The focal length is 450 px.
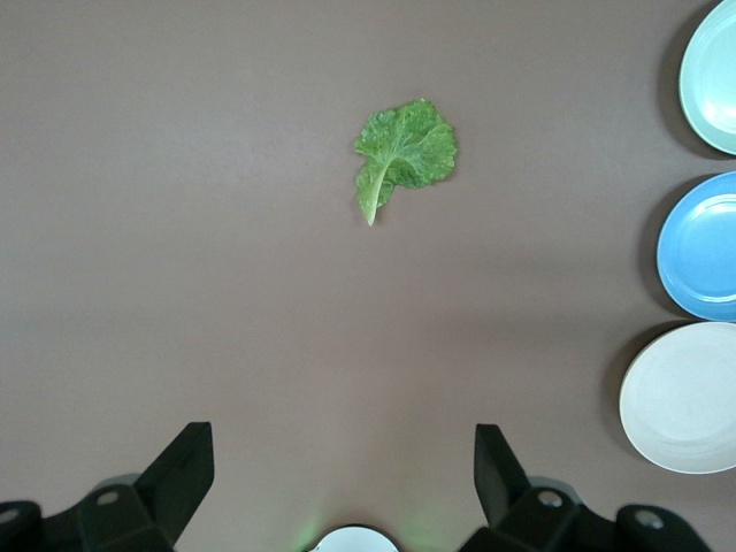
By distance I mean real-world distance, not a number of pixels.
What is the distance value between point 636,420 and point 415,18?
62.3 cm

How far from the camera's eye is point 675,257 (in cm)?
58.8

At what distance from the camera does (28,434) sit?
2.326 ft

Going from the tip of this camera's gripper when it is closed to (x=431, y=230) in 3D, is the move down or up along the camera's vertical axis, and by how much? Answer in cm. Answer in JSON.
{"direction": "up", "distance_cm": 13.2}

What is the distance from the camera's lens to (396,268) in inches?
24.65

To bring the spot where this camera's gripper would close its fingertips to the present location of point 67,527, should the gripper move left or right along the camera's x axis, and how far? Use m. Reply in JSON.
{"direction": "left", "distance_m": 0.059}

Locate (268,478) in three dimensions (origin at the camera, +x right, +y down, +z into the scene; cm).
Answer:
(-16.2, 31.2, 69.8)

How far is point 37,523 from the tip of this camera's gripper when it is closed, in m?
0.092

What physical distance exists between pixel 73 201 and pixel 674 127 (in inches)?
32.61

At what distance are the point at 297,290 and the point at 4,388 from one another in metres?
0.500

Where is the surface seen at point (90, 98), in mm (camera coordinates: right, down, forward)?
(-387, -251, 607)

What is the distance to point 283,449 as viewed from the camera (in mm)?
688

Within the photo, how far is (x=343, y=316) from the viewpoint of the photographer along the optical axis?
0.643m

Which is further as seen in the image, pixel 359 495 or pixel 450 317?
pixel 359 495

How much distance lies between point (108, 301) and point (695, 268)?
83.0 cm

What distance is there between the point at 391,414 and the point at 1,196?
2.136 ft

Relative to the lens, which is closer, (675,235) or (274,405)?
(675,235)

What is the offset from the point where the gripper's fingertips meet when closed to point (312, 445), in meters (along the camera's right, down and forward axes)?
(-0.081, 0.191, 0.519)

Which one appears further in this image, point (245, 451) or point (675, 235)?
point (245, 451)

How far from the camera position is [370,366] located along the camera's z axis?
654mm

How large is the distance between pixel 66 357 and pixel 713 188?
3.105 feet

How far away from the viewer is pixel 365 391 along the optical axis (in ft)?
2.172

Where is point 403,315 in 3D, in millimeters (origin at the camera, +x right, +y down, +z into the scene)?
(45, 49, 638)

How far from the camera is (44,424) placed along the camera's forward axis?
27.73 inches

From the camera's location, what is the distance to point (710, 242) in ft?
1.920
